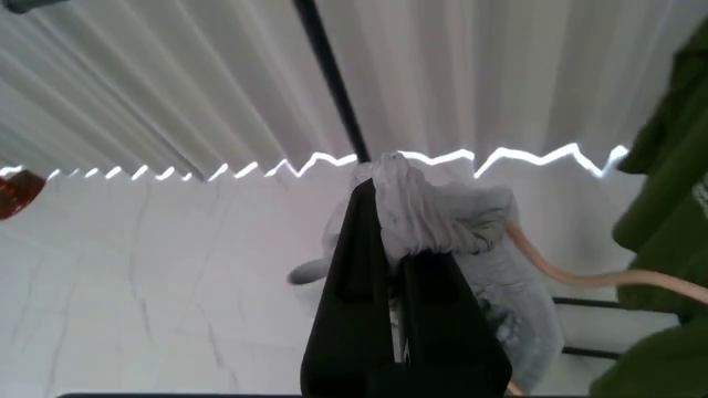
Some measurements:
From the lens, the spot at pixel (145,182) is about 7 feet away.
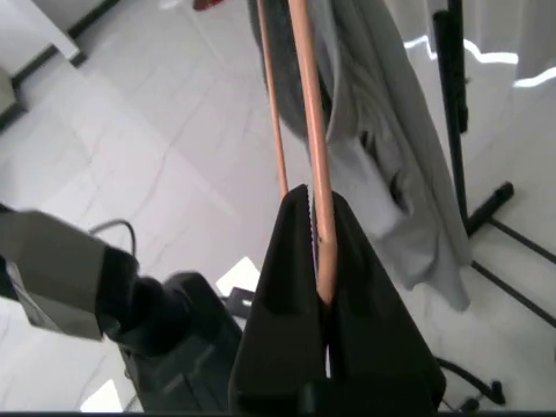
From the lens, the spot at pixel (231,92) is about 7 feet away.
